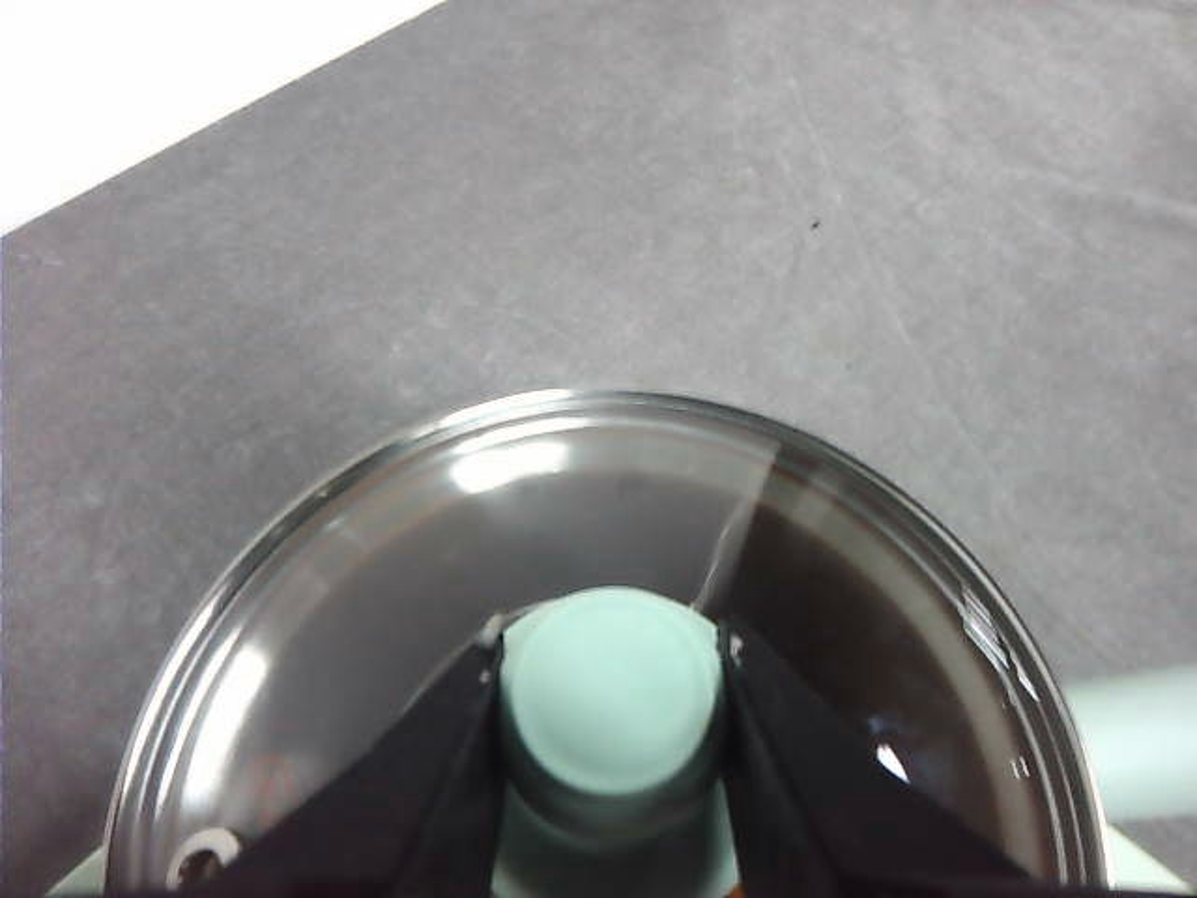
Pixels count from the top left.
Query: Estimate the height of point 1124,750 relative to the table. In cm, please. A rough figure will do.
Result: It's 12cm up.
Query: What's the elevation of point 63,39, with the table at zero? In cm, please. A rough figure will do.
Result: It's 7cm up.
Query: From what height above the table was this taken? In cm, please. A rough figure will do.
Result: It's 29cm up.
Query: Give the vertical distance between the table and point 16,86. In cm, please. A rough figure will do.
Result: Its height is 6cm.
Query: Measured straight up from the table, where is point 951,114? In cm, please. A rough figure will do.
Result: Its height is 0cm.
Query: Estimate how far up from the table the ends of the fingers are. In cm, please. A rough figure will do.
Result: I'd estimate 17cm.
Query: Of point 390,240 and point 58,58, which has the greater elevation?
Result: Point 58,58 is higher.
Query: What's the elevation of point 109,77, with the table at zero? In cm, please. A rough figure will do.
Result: Its height is 4cm.
